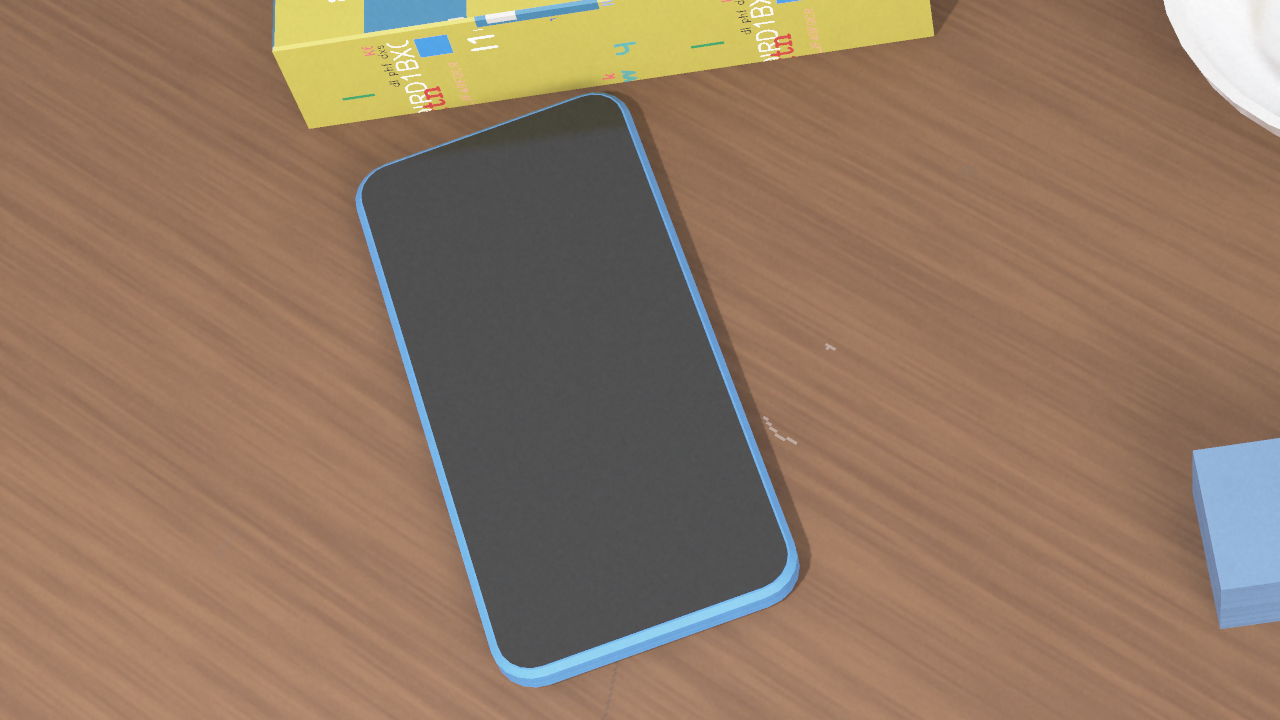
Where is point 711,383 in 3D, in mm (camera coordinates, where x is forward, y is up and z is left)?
(658, -6, -17)

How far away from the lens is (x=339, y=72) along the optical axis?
707mm

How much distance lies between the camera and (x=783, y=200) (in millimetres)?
691

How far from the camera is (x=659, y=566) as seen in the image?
2.085 ft

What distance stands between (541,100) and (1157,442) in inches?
7.50

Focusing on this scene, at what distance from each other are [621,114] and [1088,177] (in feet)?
0.396

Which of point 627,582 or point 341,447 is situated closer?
point 627,582

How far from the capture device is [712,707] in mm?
624

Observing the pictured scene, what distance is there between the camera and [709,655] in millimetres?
631

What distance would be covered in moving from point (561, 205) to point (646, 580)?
0.110 m

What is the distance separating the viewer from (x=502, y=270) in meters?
0.685

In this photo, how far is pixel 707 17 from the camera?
27.41 inches

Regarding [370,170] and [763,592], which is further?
[370,170]

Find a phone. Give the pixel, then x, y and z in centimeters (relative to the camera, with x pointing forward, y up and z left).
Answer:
[572, 392], at (66.4, -0.8, 1.6)

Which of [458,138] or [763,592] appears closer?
[763,592]

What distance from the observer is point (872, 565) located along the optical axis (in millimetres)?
635

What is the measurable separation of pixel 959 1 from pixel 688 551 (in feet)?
0.573

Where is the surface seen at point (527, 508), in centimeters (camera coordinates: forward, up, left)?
(64.9, -3.6, 2.7)
